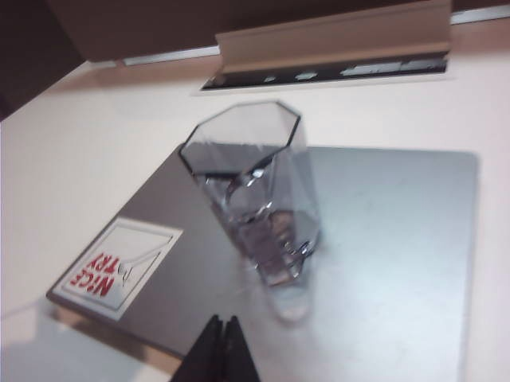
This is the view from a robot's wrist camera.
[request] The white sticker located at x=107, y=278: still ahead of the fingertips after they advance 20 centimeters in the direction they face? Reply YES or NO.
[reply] NO
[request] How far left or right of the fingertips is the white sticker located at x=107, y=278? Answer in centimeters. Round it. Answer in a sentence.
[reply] For the fingers to line up with the white sticker located at x=107, y=278, the hand should shift 13 centimeters to the left.
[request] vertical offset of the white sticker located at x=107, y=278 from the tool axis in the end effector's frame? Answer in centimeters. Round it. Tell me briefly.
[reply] Shift 15 centimeters down.
